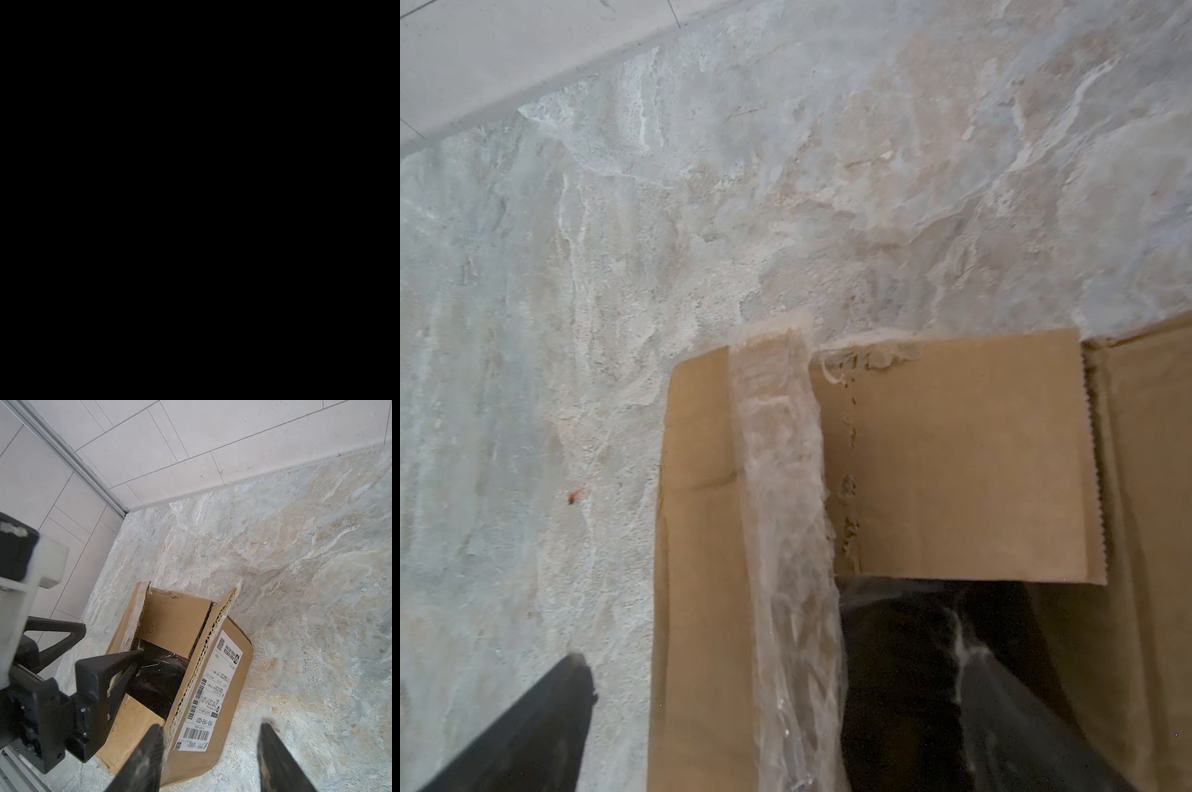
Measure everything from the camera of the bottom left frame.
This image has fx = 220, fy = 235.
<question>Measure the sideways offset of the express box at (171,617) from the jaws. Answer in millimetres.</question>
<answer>36mm to the left.</answer>
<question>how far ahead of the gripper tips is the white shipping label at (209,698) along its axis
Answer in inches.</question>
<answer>5.0in.</answer>
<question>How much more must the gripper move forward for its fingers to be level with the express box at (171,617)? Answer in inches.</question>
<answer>6.4in.</answer>
